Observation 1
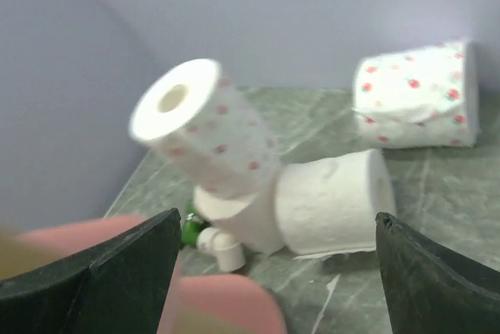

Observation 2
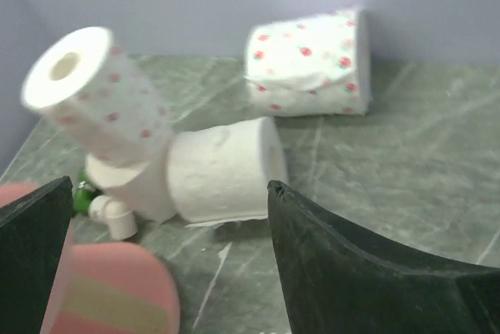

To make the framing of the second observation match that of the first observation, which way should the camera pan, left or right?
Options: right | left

left

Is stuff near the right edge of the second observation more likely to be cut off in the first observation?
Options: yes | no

yes

